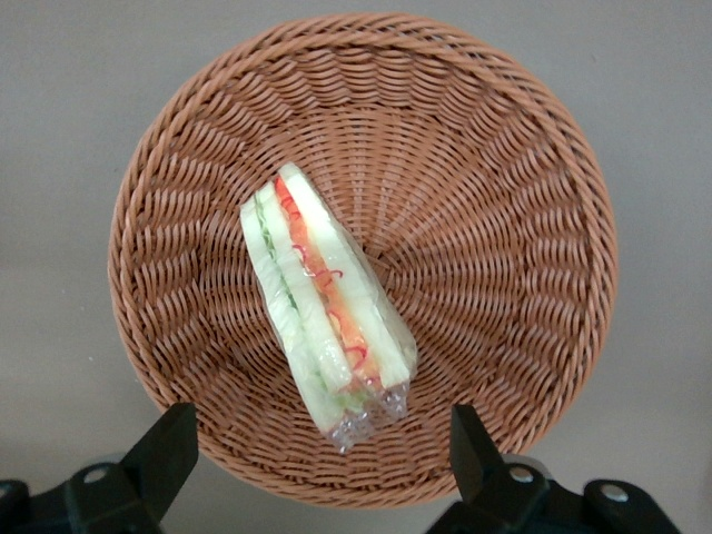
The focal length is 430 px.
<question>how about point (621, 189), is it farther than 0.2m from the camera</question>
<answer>yes</answer>
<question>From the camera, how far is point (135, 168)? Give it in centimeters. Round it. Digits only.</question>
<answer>23</answer>
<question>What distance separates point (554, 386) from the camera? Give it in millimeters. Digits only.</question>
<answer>261</answer>
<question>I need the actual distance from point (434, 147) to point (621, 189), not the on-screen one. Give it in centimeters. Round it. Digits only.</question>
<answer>13</answer>
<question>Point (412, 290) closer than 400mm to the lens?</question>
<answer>yes</answer>
